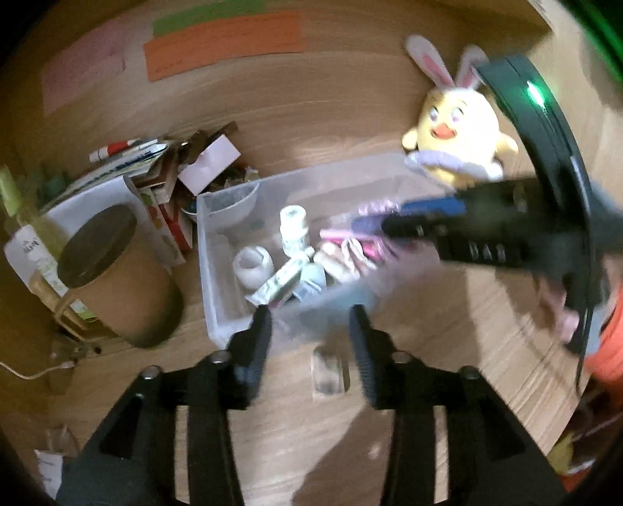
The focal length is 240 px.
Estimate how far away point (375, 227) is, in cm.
20.1
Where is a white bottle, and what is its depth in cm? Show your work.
Location: (295, 231)
Edges: (290, 205), (297, 252)
Apparent span = sqrt((297 - 290)**2 + (252 - 205)**2) = 48 px
True span ~ 4.8 cm
Distance from the camera = focal length * true span / apparent span = 240 * 4.8 / 48 = 24.0 cm
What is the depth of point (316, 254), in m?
0.241
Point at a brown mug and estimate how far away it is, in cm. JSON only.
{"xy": [109, 267], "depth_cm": 12.1}
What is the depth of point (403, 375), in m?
0.068
